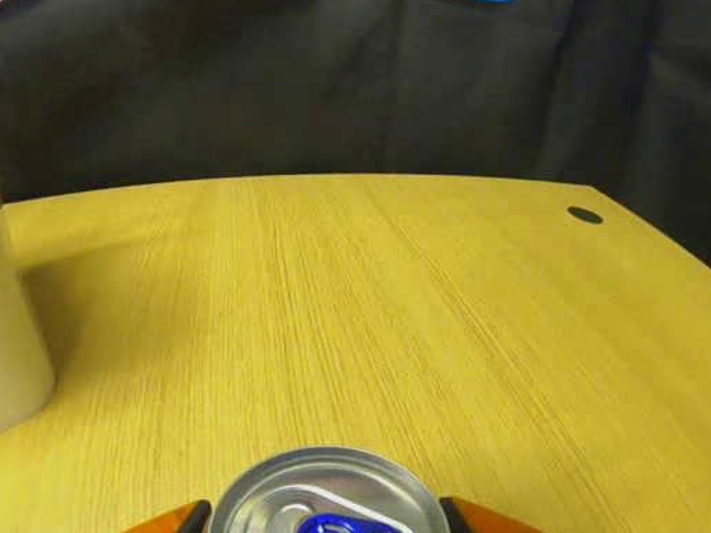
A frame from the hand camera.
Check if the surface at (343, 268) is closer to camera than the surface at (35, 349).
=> no
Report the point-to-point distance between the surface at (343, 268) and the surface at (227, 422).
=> Somewhere around 186 mm.
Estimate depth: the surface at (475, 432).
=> 224 mm from the camera.
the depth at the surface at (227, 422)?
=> I'd estimate 217 mm.
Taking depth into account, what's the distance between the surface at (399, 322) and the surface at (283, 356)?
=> Around 88 mm, point to point.
